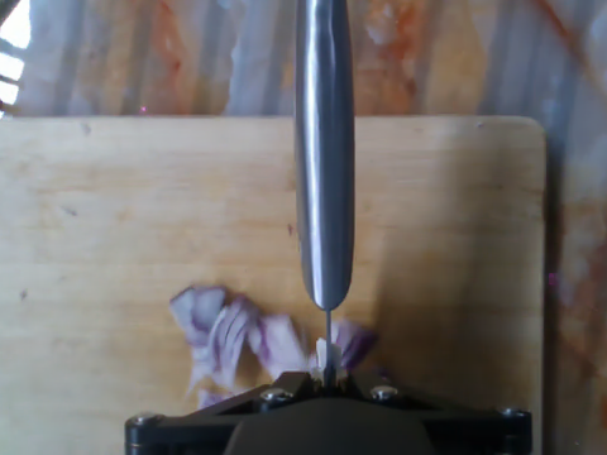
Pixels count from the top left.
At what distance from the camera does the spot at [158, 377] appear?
31.7 cm

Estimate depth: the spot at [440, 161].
29.4 cm

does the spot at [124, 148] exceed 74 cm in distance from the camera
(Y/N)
N

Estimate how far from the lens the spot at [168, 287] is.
31.3 cm

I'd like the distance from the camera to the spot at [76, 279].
31.9 cm

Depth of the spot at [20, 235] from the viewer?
32.1 cm

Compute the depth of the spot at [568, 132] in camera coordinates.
30.4 cm

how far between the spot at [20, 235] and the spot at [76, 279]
3.8 cm

